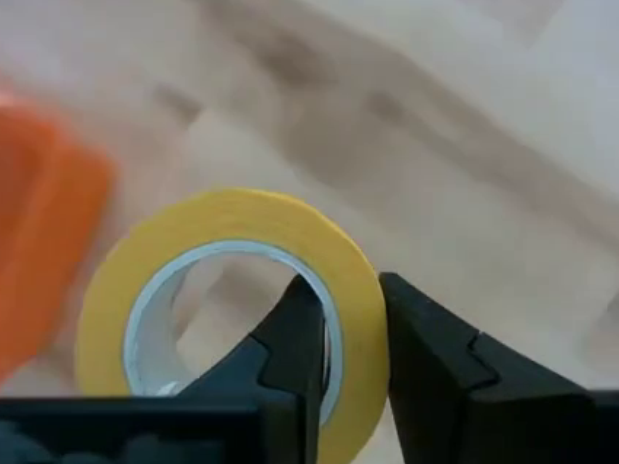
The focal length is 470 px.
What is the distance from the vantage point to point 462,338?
0.075 metres

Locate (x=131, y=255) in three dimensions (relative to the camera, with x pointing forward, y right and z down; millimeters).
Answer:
(87, -33, 4)

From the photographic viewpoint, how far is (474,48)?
181 millimetres

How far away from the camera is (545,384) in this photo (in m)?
0.061

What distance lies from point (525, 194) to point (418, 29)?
0.251 feet

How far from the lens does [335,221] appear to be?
19.1cm

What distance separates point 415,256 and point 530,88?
79mm

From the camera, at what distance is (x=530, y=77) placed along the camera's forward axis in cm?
17.9

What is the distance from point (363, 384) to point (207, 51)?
15.7 centimetres

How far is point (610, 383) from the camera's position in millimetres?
181

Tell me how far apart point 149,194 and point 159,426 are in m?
0.178

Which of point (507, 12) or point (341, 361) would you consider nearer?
point (341, 361)

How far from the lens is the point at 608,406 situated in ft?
0.125

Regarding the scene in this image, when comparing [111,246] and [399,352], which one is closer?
[399,352]

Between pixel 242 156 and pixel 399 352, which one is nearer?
pixel 399 352

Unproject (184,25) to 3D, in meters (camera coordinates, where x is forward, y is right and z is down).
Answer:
(0.195, -0.052, -0.086)

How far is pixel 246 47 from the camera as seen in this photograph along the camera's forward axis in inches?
7.57

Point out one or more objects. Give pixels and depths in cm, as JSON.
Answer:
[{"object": "yellow tape roll", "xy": [227, 309], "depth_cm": 19.8}]
